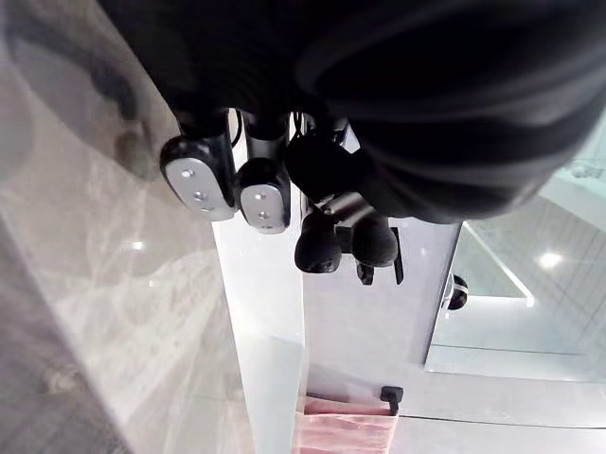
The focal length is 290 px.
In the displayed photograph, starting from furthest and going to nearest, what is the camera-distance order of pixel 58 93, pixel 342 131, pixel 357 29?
pixel 342 131, pixel 58 93, pixel 357 29

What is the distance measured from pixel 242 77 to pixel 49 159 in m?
0.05

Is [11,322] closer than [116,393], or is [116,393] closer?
[11,322]

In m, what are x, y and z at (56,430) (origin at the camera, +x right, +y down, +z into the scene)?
(-0.070, 0.053, 0.077)

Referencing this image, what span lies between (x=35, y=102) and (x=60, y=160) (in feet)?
0.04

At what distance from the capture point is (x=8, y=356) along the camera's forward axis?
64 mm

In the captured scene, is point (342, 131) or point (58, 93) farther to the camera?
point (342, 131)

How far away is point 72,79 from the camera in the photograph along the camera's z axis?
70 mm

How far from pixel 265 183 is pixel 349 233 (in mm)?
57

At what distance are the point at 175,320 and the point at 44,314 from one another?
51 mm

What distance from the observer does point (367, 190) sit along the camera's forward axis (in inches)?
3.20

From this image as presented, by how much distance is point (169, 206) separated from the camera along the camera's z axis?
0.365ft

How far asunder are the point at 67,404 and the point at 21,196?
56 mm

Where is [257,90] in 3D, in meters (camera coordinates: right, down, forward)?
(-0.013, -0.035, 0.068)

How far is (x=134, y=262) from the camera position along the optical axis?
94 millimetres

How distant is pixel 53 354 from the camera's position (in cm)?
7.0

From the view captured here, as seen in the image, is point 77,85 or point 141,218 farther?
point 141,218

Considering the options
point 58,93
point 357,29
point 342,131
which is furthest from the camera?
point 342,131

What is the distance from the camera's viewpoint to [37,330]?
6.7 cm

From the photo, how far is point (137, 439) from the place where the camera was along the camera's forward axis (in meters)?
0.10

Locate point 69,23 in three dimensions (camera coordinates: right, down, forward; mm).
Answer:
(-59, -52, 69)

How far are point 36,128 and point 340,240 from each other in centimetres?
10.9

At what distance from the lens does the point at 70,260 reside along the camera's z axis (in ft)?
0.23
